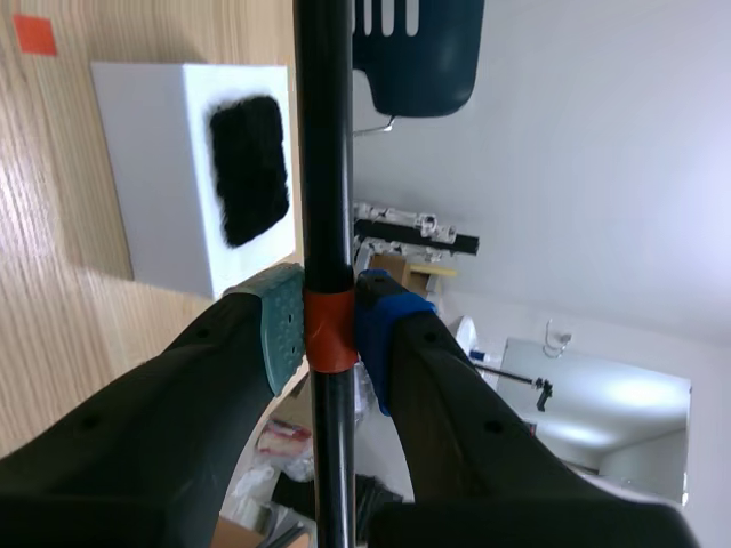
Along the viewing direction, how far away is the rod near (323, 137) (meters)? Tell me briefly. The camera is separated from the rod near (323, 137) by 0.105 meters.
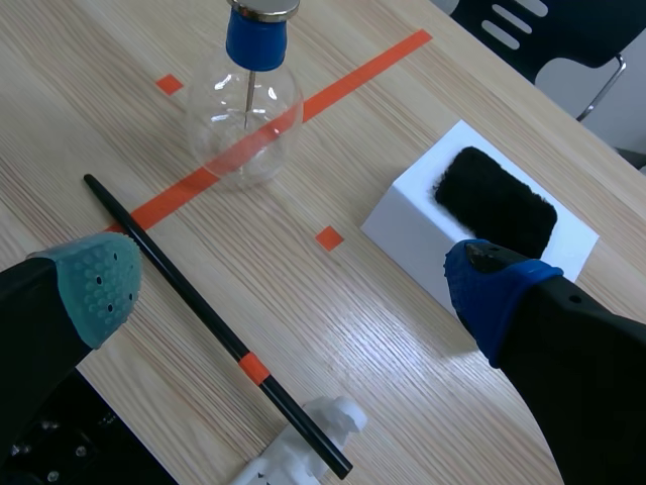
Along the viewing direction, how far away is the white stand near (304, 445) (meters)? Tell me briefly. The camera is separated from the white stand near (304, 445) by 0.260 meters.
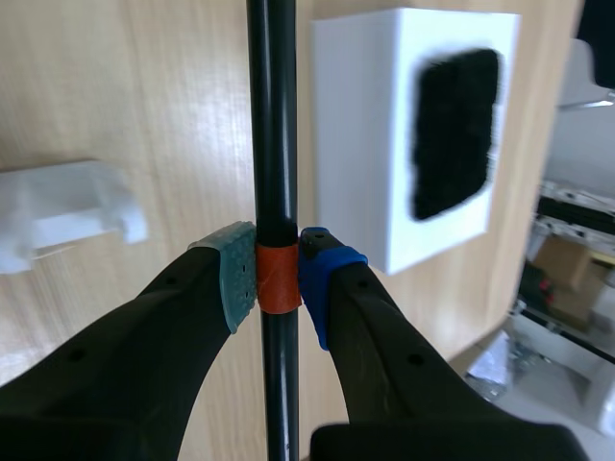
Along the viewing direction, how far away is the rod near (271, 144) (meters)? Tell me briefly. The camera is separated from the rod near (271, 144) by 0.108 meters.
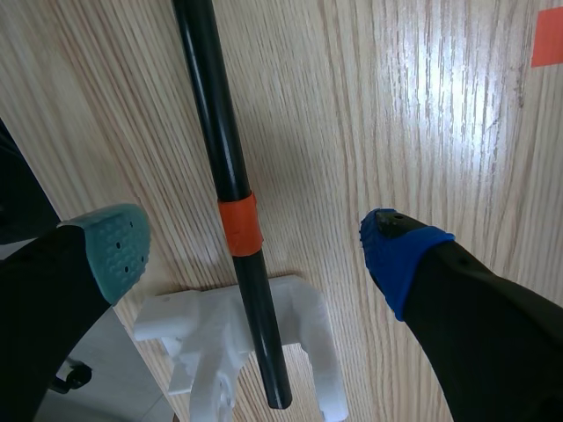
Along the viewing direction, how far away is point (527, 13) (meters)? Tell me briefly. The camera is separated from point (527, 13) by 0.116 meters.
